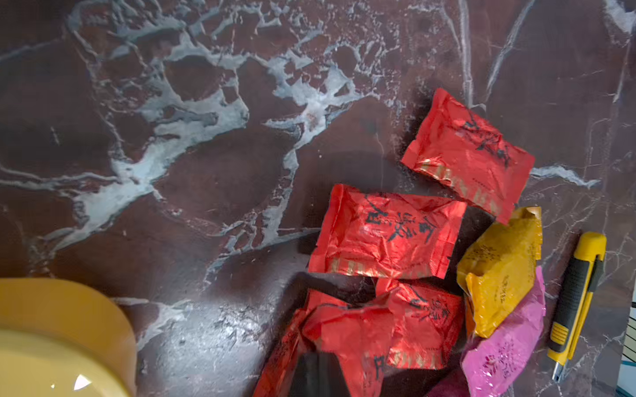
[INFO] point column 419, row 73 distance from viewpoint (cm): 20.3
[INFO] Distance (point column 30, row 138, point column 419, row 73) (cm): 21.7
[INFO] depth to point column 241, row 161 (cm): 16.5
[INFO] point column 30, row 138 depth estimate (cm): 12.8
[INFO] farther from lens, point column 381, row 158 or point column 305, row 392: point column 381, row 158
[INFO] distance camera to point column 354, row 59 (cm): 18.2
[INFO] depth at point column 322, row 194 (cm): 18.9
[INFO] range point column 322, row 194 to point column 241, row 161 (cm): 5.4
